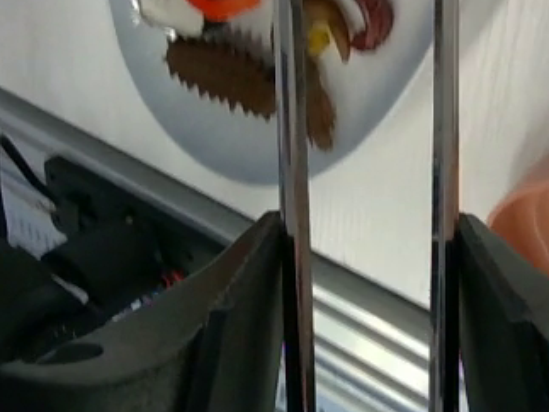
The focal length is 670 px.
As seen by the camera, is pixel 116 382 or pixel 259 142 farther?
pixel 259 142

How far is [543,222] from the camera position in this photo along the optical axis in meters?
0.289

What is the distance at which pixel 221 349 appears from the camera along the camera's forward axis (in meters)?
0.087

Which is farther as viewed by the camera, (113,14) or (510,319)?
(113,14)

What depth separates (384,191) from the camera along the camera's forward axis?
13.59 inches

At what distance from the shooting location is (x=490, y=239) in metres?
0.120

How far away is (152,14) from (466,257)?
10.40 inches

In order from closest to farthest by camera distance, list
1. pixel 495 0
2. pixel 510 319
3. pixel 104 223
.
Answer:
pixel 510 319 < pixel 495 0 < pixel 104 223

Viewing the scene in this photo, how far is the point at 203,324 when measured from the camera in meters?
0.089

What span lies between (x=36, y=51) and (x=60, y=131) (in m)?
0.061

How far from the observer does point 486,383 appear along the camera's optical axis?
10.4cm

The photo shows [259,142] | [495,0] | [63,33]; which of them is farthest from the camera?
[63,33]

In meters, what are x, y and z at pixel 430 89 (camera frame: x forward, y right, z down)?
(0.299, 0.072, -0.054)

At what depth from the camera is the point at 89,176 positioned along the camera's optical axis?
0.502 metres

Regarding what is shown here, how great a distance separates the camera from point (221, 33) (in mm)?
346

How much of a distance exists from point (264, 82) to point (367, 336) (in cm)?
17.0

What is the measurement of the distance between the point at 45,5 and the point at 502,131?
0.319 metres

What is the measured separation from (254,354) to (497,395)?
0.038 meters

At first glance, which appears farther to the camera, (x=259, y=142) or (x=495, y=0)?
(x=259, y=142)

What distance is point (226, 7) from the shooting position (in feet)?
1.016

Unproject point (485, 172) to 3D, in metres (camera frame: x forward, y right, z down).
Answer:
(0.302, 0.098, -0.015)

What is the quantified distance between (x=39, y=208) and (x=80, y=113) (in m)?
0.123

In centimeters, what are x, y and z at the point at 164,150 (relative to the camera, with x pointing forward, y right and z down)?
(44.5, -7.0, -3.6)
